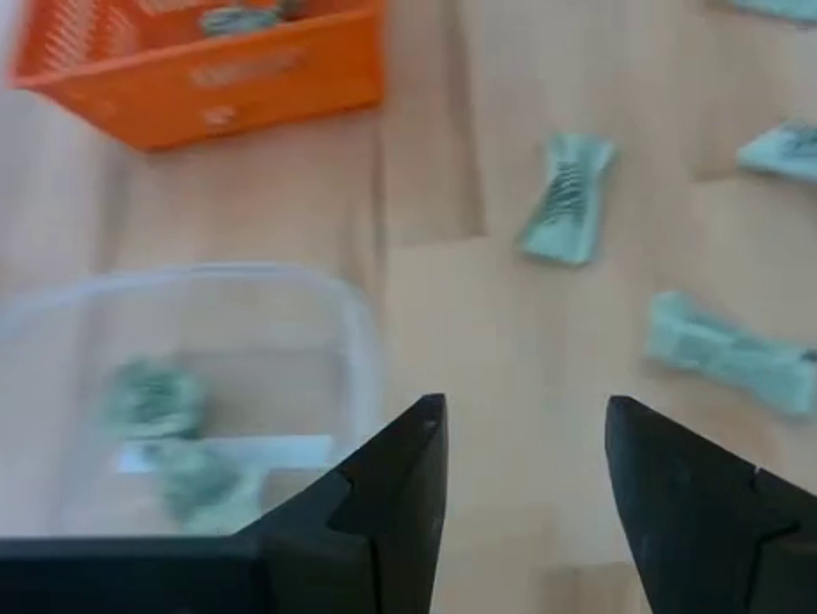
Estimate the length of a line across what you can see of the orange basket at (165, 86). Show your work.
Physical size ≈ 14.4 cm
Opposite edges: (13, 74), (383, 74)
Size in pixels = 383 − 13 = 370 px
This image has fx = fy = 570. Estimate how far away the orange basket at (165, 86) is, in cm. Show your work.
Depth = focal length × physical size / size in pixels = 570 × 14.4 / 370 = 22.2 cm
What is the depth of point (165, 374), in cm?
20.0
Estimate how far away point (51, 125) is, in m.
0.29
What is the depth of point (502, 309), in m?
0.22
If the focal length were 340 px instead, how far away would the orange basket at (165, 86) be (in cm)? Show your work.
Depth = focal length × physical size / size in pixels = 340 × 14.4 / 370 = 13.2 cm
